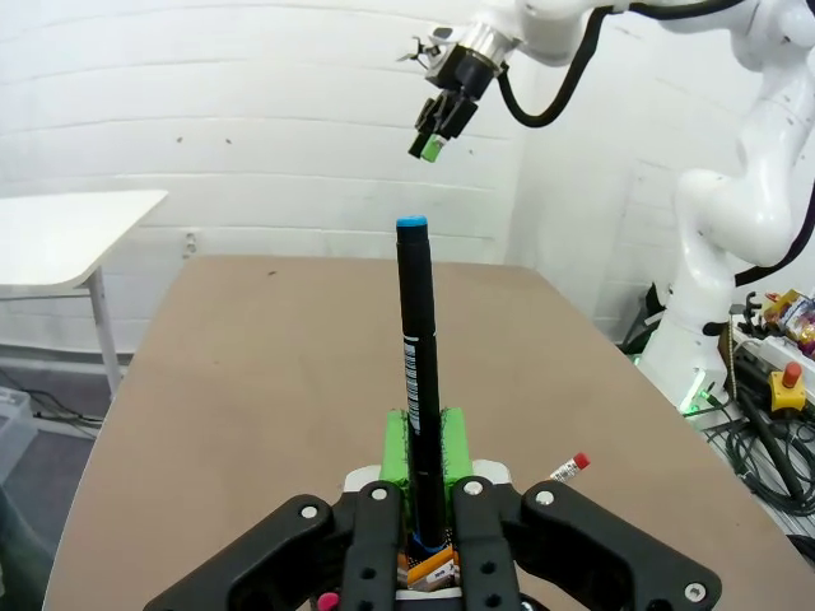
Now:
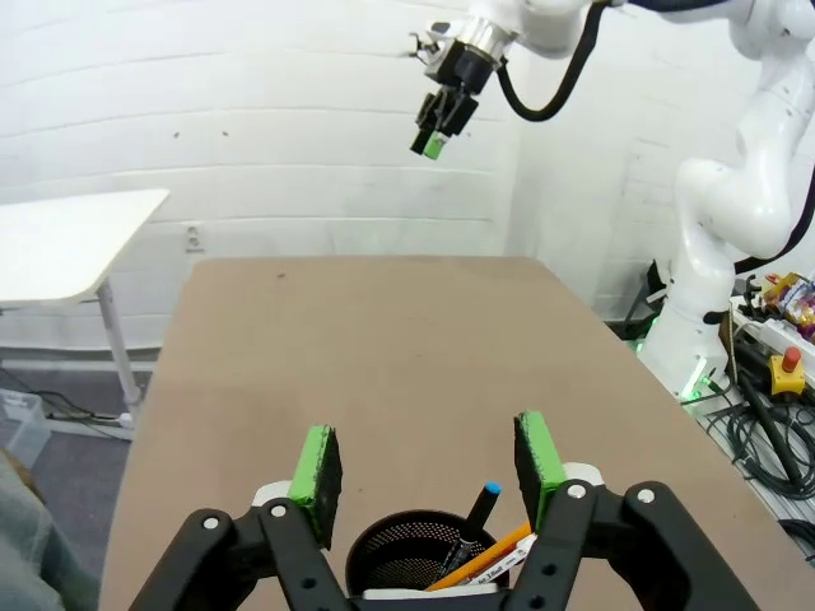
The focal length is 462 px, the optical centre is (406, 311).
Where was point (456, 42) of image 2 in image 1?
[457, 46]
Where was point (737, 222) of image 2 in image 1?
[738, 229]
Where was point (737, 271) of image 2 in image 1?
[738, 283]
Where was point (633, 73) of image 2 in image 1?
[636, 94]
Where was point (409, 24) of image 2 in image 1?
[414, 39]
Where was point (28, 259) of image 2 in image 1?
[22, 246]
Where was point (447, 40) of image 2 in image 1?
[449, 44]
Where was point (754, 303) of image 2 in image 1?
[754, 321]
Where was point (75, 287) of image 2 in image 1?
[66, 274]
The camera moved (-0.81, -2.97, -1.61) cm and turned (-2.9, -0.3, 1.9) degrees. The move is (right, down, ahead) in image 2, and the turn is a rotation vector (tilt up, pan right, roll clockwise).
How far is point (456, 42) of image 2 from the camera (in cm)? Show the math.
Match in image 1: (457, 46)
Lens distortion: too large to triangulate
Depth ≈ 58.7 cm
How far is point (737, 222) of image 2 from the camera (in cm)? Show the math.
Match in image 1: (738, 229)
Lens distortion: too large to triangulate
Depth ≈ 53.0 cm
